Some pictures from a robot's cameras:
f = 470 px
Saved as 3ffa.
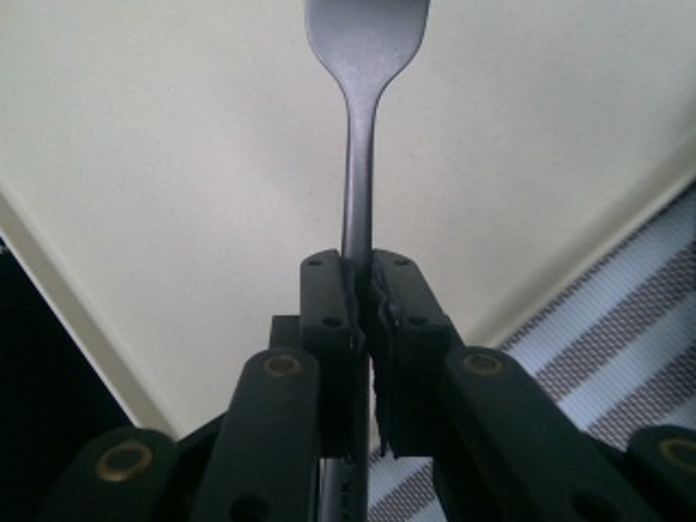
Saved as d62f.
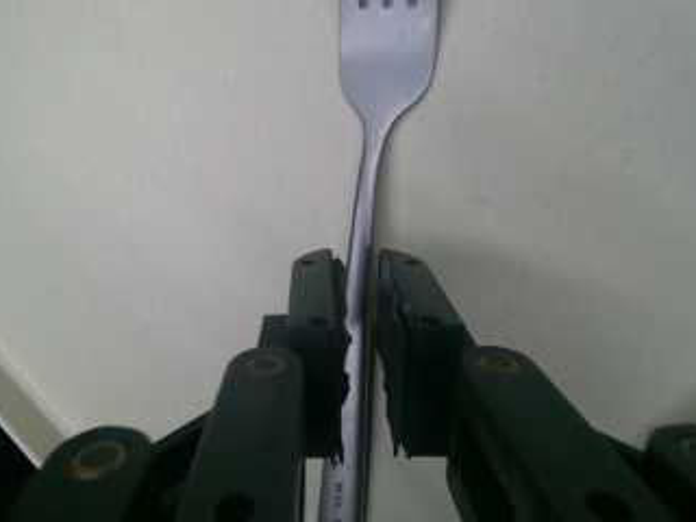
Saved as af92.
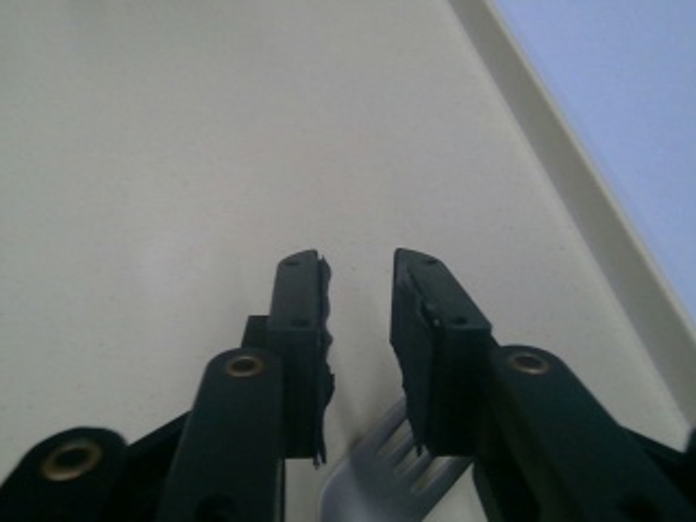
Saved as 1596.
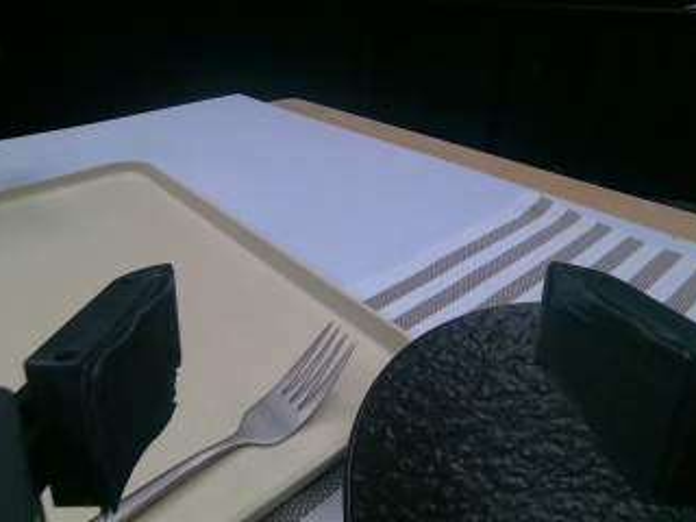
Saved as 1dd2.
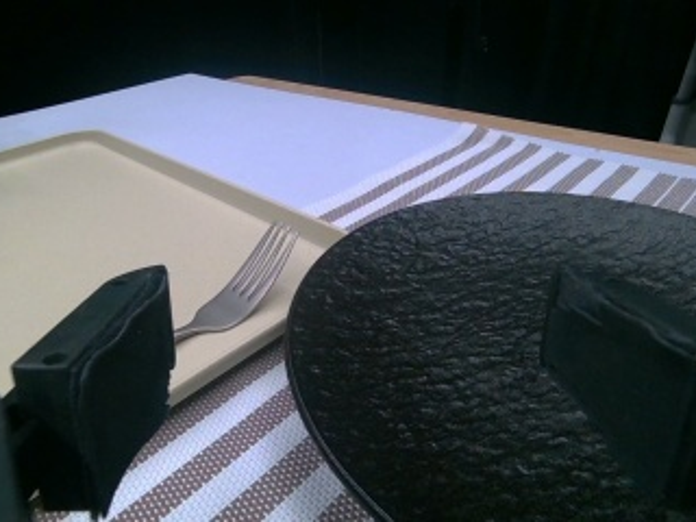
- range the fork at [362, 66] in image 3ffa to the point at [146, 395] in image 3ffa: 18 centimetres
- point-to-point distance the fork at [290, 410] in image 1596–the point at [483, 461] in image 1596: 8 centimetres
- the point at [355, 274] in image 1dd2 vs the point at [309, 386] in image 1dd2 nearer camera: the point at [309, 386] in image 1dd2
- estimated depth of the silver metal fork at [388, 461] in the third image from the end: 12 centimetres
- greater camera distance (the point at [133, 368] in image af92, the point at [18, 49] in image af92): the point at [18, 49] in image af92
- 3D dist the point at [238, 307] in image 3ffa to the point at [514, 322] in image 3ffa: 11 centimetres
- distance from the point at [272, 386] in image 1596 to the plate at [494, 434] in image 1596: 10 centimetres
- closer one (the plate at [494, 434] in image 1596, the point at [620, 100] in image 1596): the plate at [494, 434] in image 1596
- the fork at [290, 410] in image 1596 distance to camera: 21 centimetres
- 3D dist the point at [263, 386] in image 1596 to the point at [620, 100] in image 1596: 174 centimetres
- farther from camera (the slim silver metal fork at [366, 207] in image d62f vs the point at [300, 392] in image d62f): the slim silver metal fork at [366, 207] in image d62f
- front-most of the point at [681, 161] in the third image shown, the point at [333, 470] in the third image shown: the point at [333, 470] in the third image shown
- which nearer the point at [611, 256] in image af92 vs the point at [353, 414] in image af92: the point at [353, 414] in image af92
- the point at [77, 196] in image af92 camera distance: 15 centimetres
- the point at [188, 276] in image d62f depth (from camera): 14 centimetres
